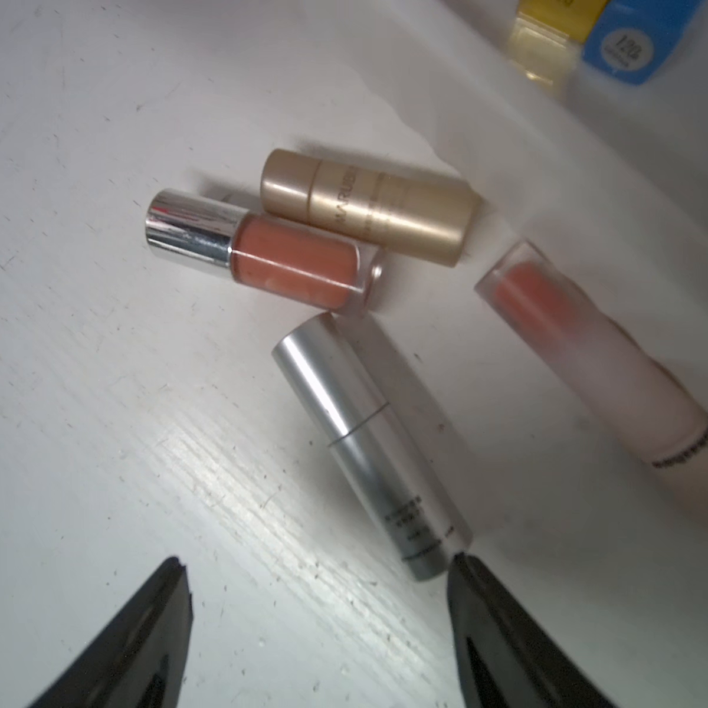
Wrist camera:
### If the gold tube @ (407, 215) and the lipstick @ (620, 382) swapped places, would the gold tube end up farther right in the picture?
yes

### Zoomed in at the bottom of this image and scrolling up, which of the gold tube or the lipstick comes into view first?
the lipstick

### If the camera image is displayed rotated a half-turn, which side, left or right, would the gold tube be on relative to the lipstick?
right

